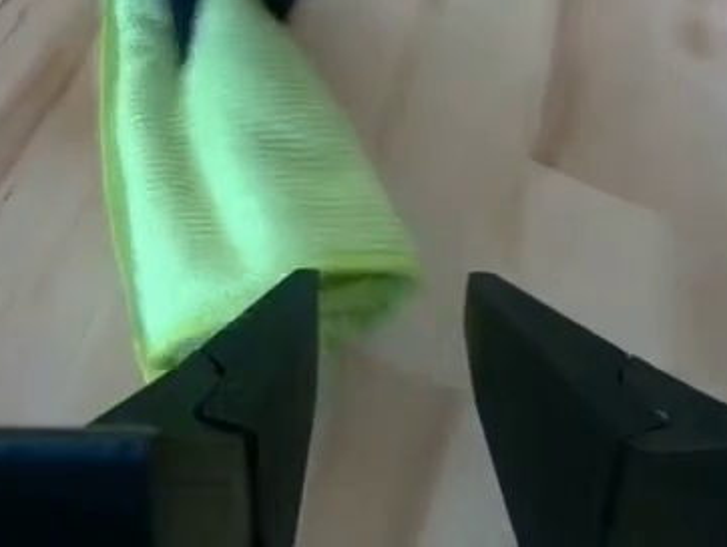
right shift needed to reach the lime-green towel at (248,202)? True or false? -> false
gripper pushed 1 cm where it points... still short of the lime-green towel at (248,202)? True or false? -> true
